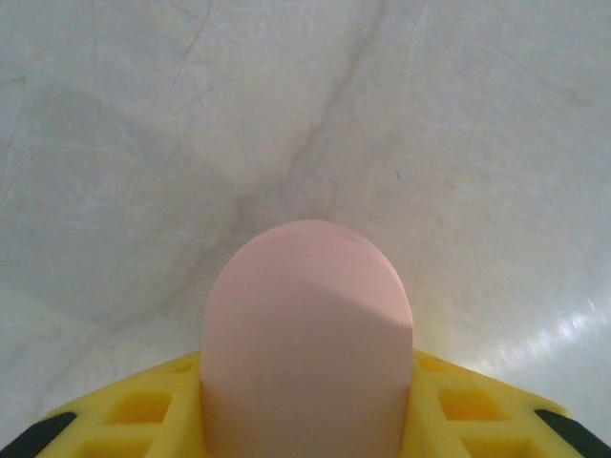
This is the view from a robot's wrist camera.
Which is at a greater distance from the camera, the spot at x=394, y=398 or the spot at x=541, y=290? spot at x=541, y=290
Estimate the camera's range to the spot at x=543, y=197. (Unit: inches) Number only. 3.5
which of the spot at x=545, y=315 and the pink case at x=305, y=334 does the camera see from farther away spot at x=545, y=315
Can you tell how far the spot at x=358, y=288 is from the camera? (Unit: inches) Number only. 2.8
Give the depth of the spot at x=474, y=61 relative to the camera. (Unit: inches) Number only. 3.4
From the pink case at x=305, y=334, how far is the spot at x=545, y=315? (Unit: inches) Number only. 2.6
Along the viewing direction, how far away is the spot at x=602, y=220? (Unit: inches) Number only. 3.5
